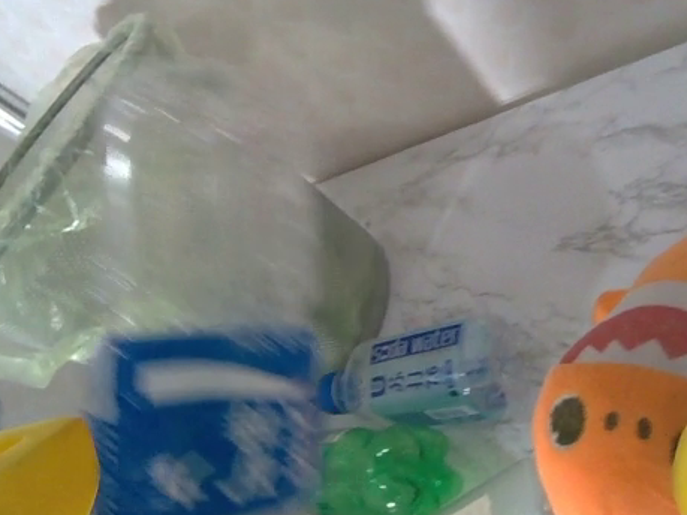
From where the camera is, is the spot at pixel <620, 26> the more distant one compared to the spot at pixel <11, 351>?
Answer:
Yes
Compute the depth of the spot at pixel <214, 367> in camera coordinates. Answer in millimeters.
Answer:
145
what is distance of the spot at pixel <255, 458> to the camera
Answer in millimeters.
Answer:
145
Need depth of the spot at pixel <6, 373> from the camera. Answer in millimeters.
Answer:
369
How far into the scene is the spot at pixel <491, 108>, counting from the camera (millimeters)?
Answer:
559
how far between the spot at pixel <620, 26> and the spot at pixel <11, 351>
Answer in millimeters.
Answer:
492
what is distance of the spot at pixel <597, 159> to the camera
Answer in millimeters.
Answer:
434
